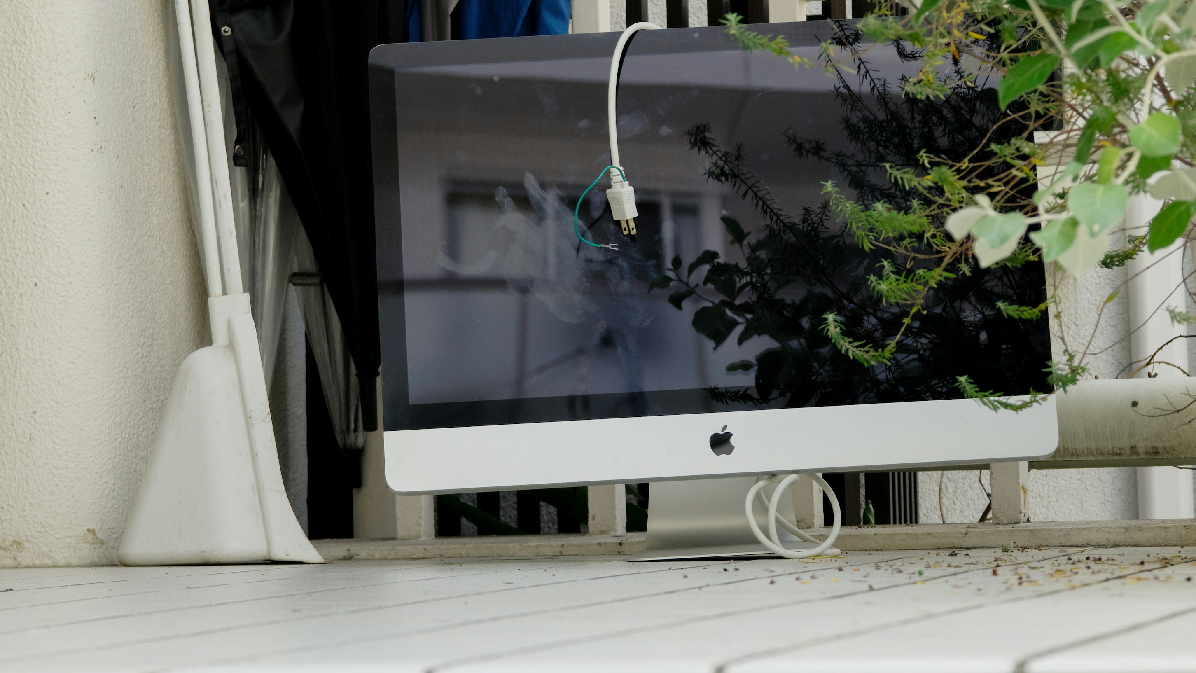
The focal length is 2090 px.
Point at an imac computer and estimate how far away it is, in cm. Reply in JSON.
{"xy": [665, 295], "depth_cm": 188.8}
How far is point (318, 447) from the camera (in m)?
2.411
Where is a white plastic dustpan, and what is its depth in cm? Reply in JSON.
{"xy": [228, 375], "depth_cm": 210.2}
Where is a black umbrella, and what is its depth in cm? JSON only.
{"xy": [321, 35], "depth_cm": 228.4}
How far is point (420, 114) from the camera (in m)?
1.947
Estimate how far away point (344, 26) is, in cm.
229.9
